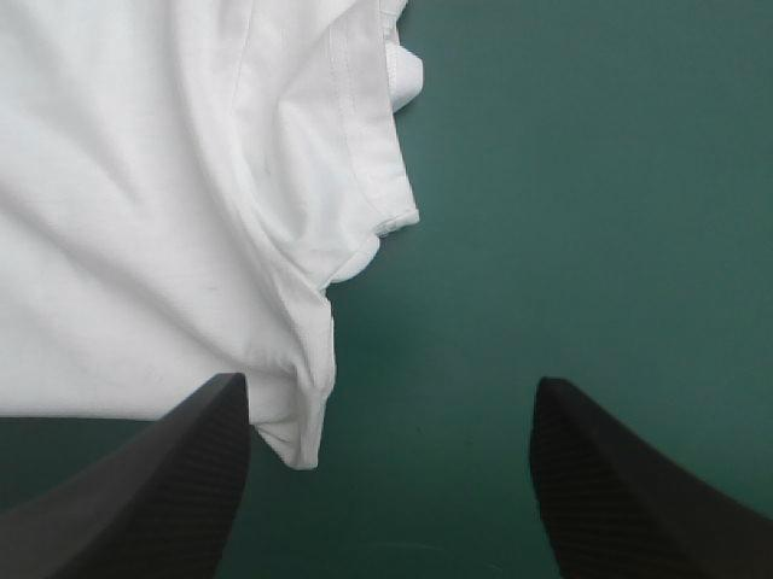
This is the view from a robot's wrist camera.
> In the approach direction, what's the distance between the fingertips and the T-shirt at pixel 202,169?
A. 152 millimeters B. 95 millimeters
A
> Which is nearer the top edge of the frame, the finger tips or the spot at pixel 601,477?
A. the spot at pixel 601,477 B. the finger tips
B
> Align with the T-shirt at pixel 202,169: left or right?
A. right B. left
B
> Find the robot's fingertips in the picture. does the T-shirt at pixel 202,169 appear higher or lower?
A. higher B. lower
A
